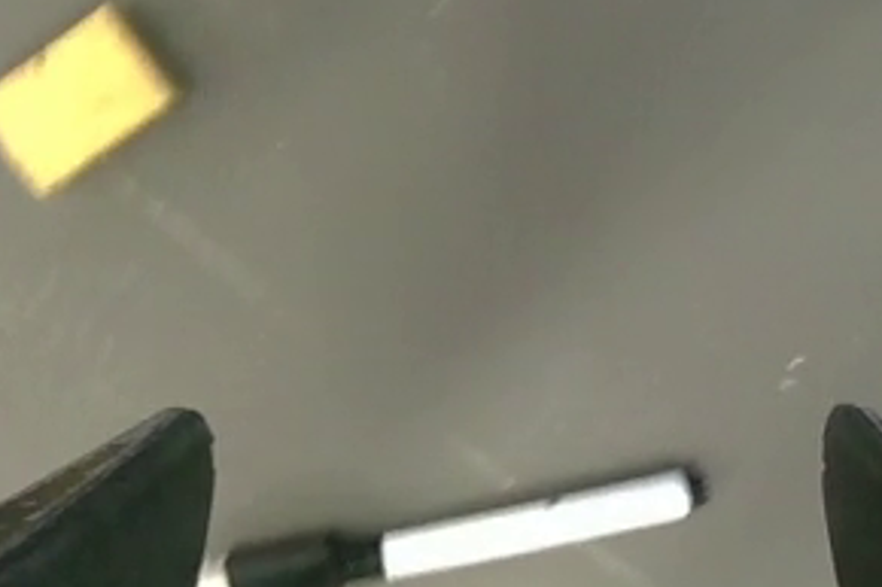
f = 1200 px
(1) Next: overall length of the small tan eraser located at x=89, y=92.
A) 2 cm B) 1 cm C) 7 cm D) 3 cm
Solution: D)
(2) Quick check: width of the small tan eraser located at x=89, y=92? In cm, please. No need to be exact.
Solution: 2 cm
